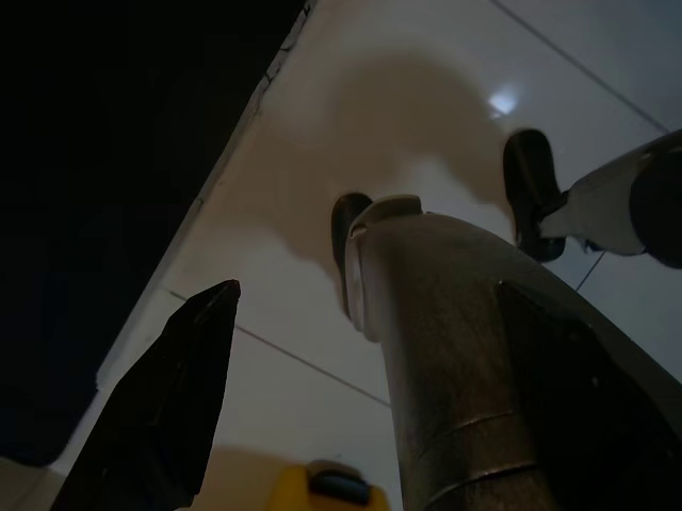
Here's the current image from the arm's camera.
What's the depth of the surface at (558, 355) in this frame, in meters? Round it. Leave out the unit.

0.08

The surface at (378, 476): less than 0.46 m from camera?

No.

